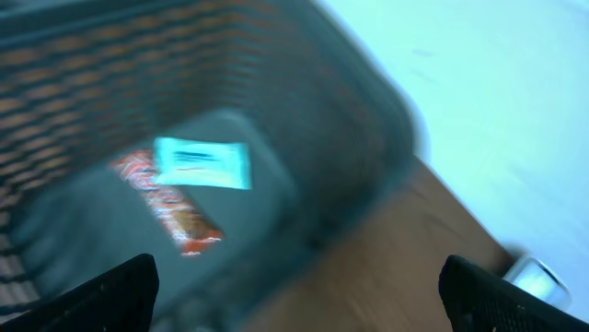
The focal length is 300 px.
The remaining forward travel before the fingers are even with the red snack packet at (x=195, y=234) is 0.264 m.
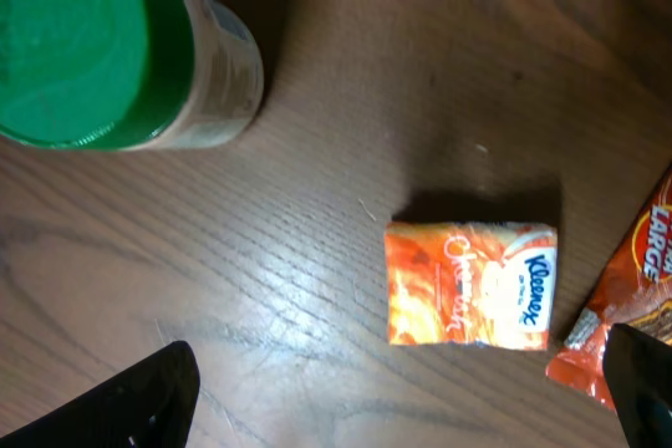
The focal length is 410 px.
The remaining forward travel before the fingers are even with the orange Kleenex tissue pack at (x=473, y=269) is 0.072 m.
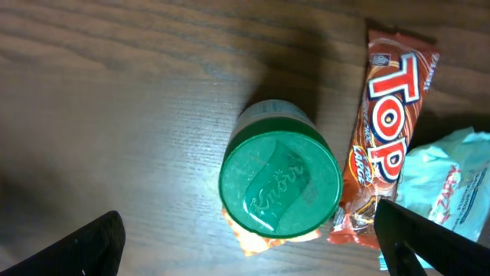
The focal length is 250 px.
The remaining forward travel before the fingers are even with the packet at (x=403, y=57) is 0.100 m.
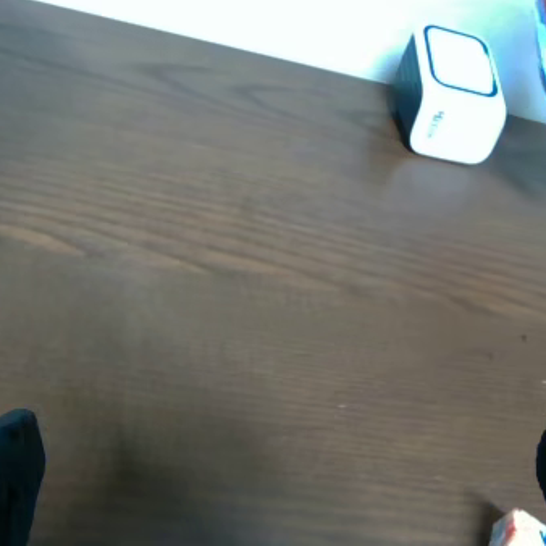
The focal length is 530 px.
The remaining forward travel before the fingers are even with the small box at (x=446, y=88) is 0.426 m.
